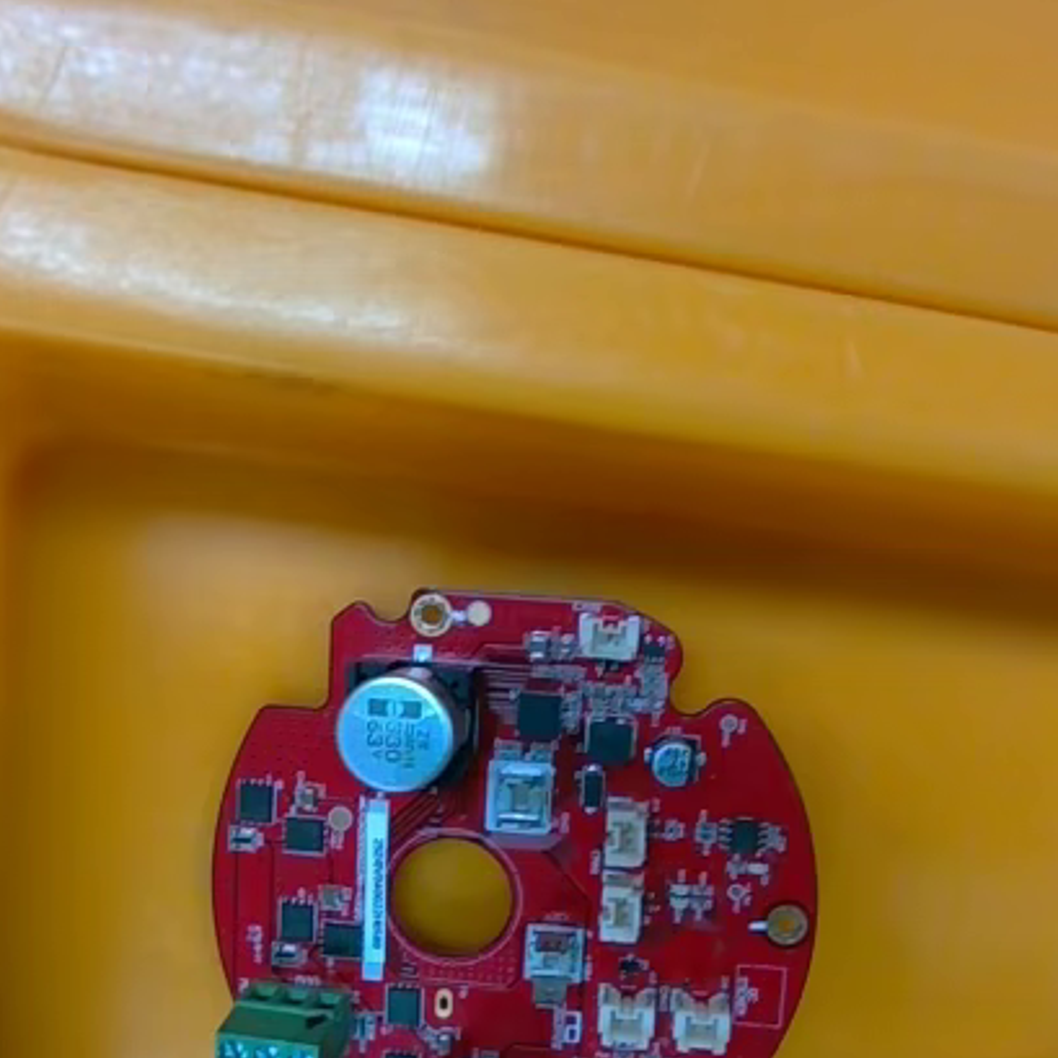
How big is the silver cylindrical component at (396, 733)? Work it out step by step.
Actual size ≈ 1.7 cm
Edges: (354, 776), (442, 688)
Apparent size = √((442 − 354)² + (776 − 688)²) = 124 px
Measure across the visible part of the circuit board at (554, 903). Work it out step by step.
Actual size ≈ 9.1 cm
Edges: (215, 877), (814, 923)
Apparent size = √((814 − 215)² + (923 − 877)²) = 601 px
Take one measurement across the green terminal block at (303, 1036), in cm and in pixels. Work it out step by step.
Actual size ≈ 1.8 cm
Edges: (222, 1025), (348, 1042)
Apparent size = √((348 − 222)² + (1042 − 1025)²) = 127 px
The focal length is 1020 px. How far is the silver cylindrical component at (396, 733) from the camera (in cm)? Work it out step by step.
Depth = focal length × actual size ÷ apparent size = 1020 × 1.7 ÷ 124 = 14.0 cm
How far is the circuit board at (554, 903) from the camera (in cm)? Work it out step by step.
Depth = focal length × actual size ÷ apparent size = 1020 × 9.1 ÷ 601 = 15.4 cm
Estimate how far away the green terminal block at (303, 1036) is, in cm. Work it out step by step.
Depth = focal length × actual size ÷ apparent size = 1020 × 1.8 ÷ 127 = 14.5 cm
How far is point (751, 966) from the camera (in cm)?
15.2
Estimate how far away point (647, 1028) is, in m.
0.146
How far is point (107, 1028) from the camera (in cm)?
15.8
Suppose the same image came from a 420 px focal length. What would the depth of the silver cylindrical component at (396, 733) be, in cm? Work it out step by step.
Depth = focal length × actual size ÷ apparent size = 420 × 1.7 ÷ 124 = 5.8 cm
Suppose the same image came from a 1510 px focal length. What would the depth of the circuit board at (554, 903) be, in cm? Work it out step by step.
Depth = focal length × actual size ÷ apparent size = 1510 × 9.1 ÷ 601 = 22.9 cm
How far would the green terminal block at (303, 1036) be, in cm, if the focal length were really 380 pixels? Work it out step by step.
Depth = focal length × actual size ÷ apparent size = 380 × 1.8 ÷ 127 = 5.4 cm
